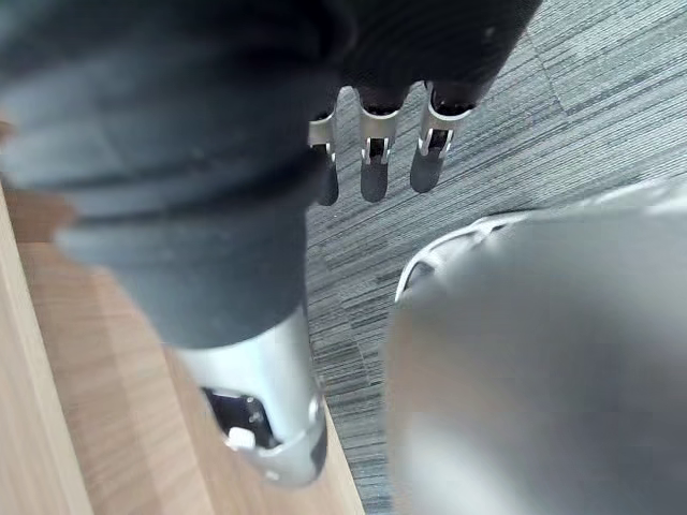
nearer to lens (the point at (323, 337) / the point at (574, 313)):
the point at (574, 313)
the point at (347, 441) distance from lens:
689 millimetres
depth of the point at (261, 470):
75 millimetres
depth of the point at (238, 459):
707 millimetres
